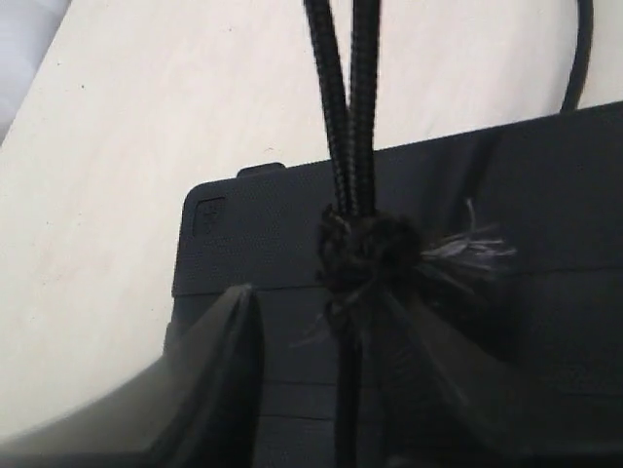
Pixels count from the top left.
Query: What lateral correction lines the TCP up with the textured case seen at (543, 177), in inches? Tell me briefly.
Result: My estimate is 3.1 in right.
Query: I need the approach-axis distance from the fingertips to the textured case. (Unit: inches) Tell me briefly.
Result: Roughly 2.3 in ahead of the tips.
Query: Should the arm shift up or down, in the image from its camera, to be aimed at the textured case? Use a full sentence.
Result: It has to go up to point at the textured case.
